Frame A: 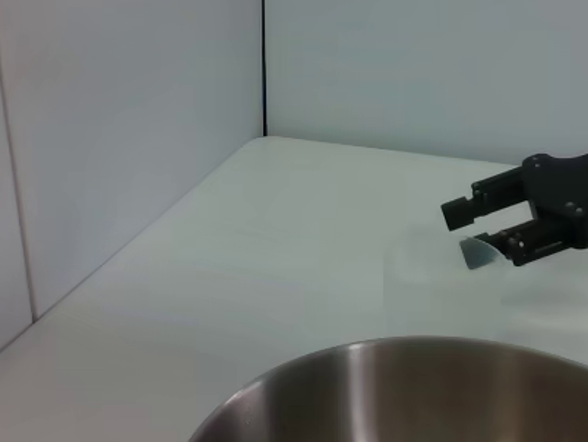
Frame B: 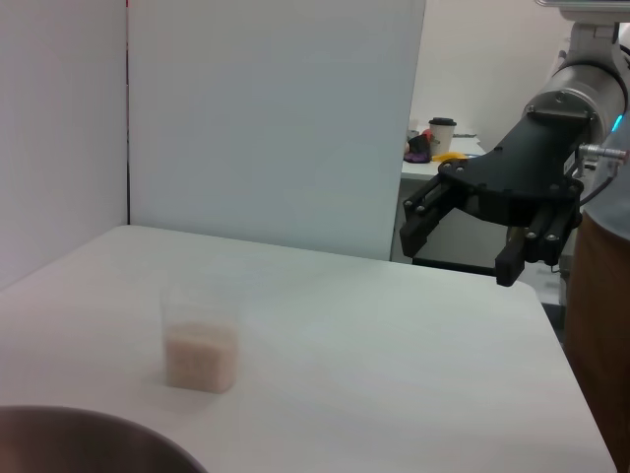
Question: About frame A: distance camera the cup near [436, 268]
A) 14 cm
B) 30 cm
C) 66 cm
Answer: C

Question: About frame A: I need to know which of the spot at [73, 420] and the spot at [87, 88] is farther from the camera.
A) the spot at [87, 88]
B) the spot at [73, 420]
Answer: A

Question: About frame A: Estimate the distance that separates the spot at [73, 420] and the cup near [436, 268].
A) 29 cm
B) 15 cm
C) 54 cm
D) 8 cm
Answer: A

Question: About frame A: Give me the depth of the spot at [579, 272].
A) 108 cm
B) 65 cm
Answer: B

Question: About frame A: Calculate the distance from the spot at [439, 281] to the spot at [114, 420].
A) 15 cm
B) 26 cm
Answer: B

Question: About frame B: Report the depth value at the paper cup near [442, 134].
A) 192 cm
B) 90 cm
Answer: A

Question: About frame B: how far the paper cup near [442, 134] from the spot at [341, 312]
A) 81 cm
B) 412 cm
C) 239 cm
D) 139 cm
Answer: D

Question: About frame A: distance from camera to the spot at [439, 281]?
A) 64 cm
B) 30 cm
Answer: A

